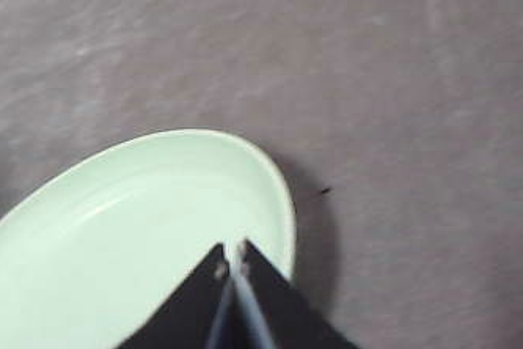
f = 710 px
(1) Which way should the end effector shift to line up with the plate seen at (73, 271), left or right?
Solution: left
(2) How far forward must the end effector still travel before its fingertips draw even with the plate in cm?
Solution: 18.5 cm
